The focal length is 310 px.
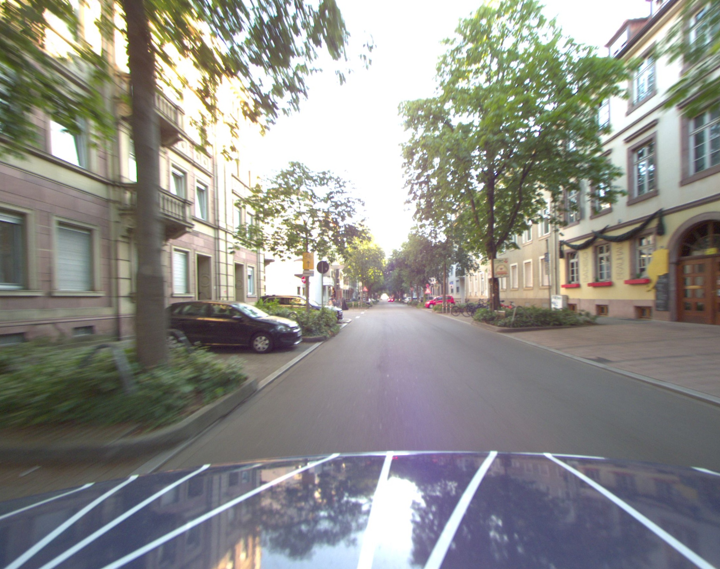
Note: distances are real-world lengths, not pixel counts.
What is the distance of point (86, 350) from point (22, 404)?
22.6 ft

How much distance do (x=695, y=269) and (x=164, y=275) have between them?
19920 millimetres

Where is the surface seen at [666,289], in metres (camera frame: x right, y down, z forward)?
(11.91, 0.20, 10.68)

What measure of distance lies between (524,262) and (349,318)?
14.3 meters

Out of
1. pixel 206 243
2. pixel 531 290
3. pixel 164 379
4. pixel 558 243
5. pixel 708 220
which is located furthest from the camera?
pixel 531 290

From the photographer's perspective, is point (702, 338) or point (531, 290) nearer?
point (702, 338)

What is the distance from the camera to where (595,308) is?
48.4 ft

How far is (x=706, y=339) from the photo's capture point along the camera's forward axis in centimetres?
753

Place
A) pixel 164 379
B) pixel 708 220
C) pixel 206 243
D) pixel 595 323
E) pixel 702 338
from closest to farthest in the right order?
pixel 164 379
pixel 702 338
pixel 708 220
pixel 595 323
pixel 206 243

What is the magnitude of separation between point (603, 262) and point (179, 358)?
18.5 meters

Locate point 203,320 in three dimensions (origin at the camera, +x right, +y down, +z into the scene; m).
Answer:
(-4.79, 1.16, 10.02)

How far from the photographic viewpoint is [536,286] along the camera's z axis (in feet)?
68.7

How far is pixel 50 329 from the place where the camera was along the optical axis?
343 inches

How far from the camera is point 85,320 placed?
31.7 feet

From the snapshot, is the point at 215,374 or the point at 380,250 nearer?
the point at 215,374

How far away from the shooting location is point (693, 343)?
727 cm

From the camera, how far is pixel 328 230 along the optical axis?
12091mm

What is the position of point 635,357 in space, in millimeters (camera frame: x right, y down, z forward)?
(6608, 1740, 6584)

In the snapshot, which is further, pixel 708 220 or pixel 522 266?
pixel 522 266

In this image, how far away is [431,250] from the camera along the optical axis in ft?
80.4

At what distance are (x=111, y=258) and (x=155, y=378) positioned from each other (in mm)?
8531

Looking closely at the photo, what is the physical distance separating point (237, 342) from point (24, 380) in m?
4.06

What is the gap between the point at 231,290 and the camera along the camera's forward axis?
17998 mm
